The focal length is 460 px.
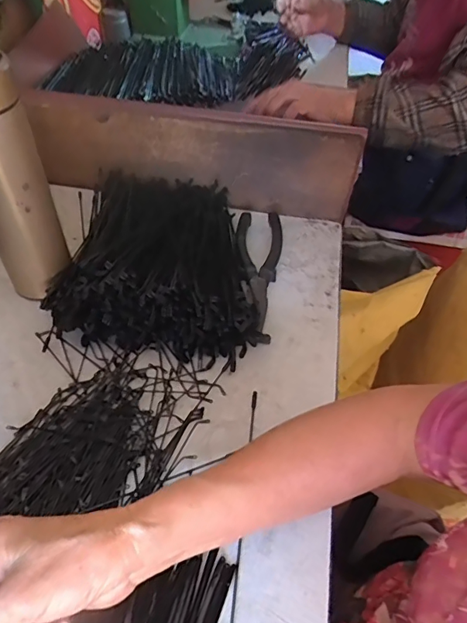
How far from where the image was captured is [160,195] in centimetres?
55.2

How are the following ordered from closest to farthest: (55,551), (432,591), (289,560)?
(55,551)
(432,591)
(289,560)

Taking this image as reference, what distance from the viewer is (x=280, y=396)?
41.7 centimetres

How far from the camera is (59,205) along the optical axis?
586 millimetres

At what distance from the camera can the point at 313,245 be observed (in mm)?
548

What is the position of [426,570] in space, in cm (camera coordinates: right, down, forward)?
(11.6, 15.6, 27.7)

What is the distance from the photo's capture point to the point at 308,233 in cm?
56.1

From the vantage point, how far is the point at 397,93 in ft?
2.160

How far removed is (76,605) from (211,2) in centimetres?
119.9

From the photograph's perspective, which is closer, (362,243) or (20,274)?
(20,274)

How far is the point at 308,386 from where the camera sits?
0.423m

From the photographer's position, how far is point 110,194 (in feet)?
1.822

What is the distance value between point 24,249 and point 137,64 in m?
0.502

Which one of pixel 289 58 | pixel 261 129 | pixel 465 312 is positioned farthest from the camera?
pixel 289 58

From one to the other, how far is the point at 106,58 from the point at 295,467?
30.49 inches

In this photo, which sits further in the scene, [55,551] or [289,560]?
[289,560]

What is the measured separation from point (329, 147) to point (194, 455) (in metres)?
0.354

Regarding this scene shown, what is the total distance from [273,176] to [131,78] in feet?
1.225

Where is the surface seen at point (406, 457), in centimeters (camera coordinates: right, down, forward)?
(11.8, 9.9, 31.4)

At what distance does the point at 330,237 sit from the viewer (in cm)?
55.8

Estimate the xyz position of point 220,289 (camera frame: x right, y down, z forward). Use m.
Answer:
(-0.012, -0.022, 0.458)

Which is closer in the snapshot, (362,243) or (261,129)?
(261,129)

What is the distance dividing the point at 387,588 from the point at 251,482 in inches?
9.25
